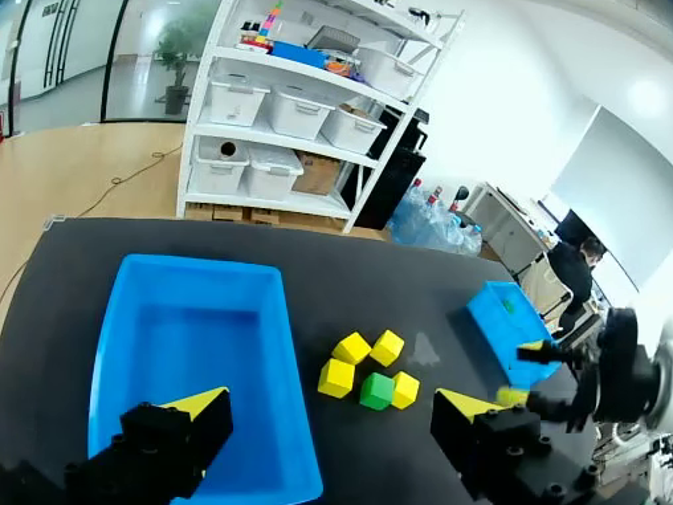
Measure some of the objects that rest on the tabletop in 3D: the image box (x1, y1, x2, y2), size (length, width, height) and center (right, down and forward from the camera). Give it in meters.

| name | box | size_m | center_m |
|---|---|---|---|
| green cube | [360, 372, 395, 411] | [0.034, 0.030, 0.029] | [0.045, 0.160, 0.288] |

